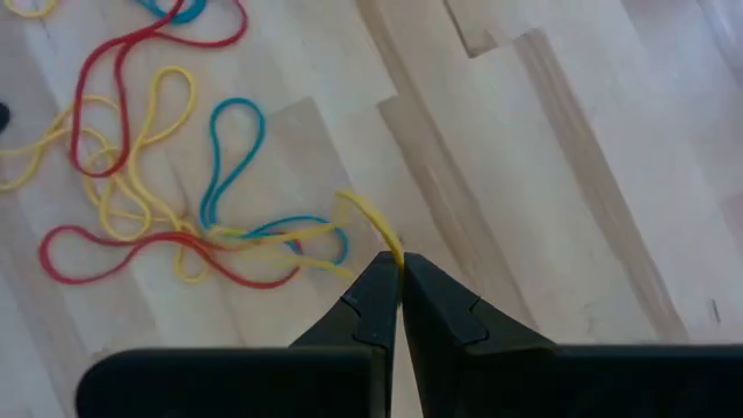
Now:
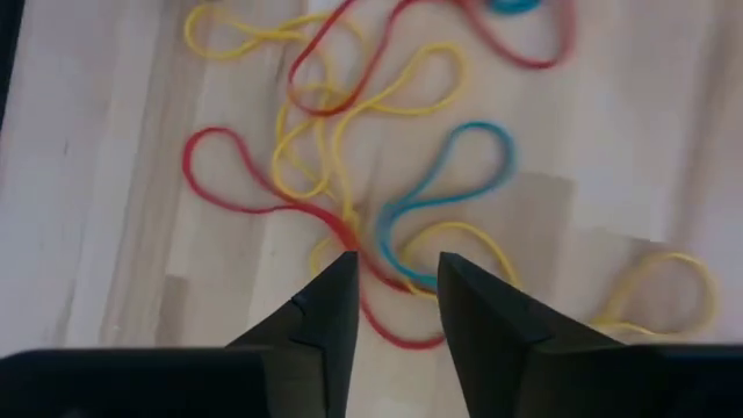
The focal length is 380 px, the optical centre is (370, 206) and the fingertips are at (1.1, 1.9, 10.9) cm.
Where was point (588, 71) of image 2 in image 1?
[269, 19]
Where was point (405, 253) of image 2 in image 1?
[237, 224]
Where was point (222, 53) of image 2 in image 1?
[21, 178]
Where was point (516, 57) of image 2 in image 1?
[219, 42]
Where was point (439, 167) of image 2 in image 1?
[219, 150]
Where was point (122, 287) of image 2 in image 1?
[65, 386]
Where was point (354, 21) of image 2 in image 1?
[94, 93]
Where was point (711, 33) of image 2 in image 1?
out of view
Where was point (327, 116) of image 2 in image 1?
[119, 168]
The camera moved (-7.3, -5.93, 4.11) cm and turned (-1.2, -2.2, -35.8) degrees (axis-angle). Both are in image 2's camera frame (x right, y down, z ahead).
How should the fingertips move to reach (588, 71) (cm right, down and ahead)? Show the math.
Same point in image 1: (269, 19)
Lens distortion: small
With the camera's turn undone = (269, 19) rotated by (1.2, 2.2, 35.8) degrees = (414, -10)
Shift in x = 414 - 588 = -174 px
Pixels from centre = 414 - 370 = 44 px
Depth = (focal length * move right - pixels from centre * move ahead) / shift = (380 * (-7.3) - 44 * 4.11) / (-174) = (-2774 - 180.84) / (-174) = -2954.84 / (-174) = 17.0 cm
Right of the camera = (x - centre x) * depth / focal length = (588 - 370) * 17.0 / 380 = 9.8 cm
Down from the camera = (y - centre y) * depth / focal length = (71 - 206) * 17.0 / 380 = -6.0 cm
Offset = (right, down, depth) - fingertips = (9.8, -6.0, 17.0) - (1.1, 1.9, 10.9) = (8.7, -7.9, 6.1) cm
Between the fingers? no
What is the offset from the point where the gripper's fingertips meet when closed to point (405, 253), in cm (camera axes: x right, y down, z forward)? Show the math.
Same point in image 1: (237, 224)
Lens distortion: small
With the camera's turn undone = (237, 224) rotated by (1.2, 2.2, 35.8) degrees = (269, 140)
Shift in x = 269 - 405 = -136 px
Pixels from centre = 269 - 370 = -101 px
Depth = (focal length * move right - pixels from centre * move ahead) / shift = (380 * (-7.3) - (-101) * 4.11) / (-136) = (-2774 - (-415.11)) / (-136) = -2358.89 / (-136) = 17.3 cm
Right of the camera = (x - centre x) * depth / focal length = (405 - 370) * 17.3 / 380 = 1.6 cm
Down from the camera = (y - centre y) * depth / focal length = (253 - 206) * 17.3 / 380 = 2.1 cm
Offset = (right, down, depth) - fingertips = (1.6, 2.1, 17.3) - (1.1, 1.9, 10.9) = (0.5, 0.2, 6.4) cm
Between the fingers? no
